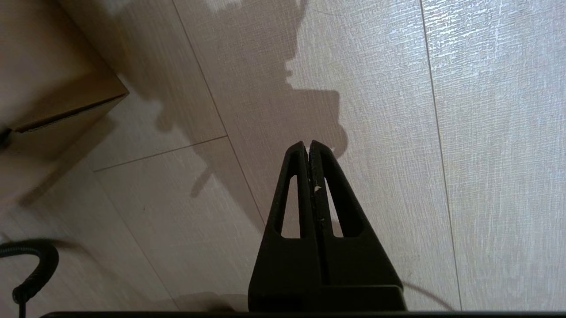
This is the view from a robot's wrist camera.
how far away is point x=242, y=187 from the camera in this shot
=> 13.5in
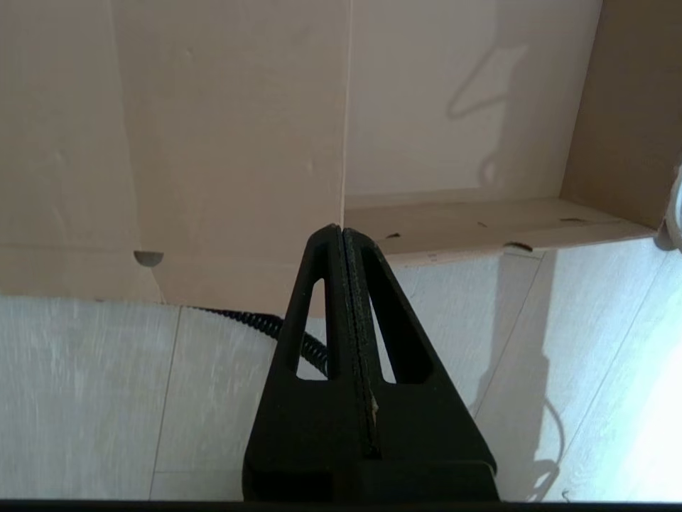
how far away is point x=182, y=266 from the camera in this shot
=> 14.2in
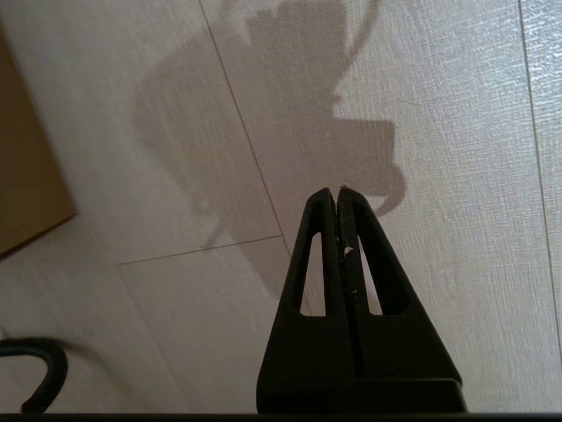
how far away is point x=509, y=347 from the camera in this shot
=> 12.5in
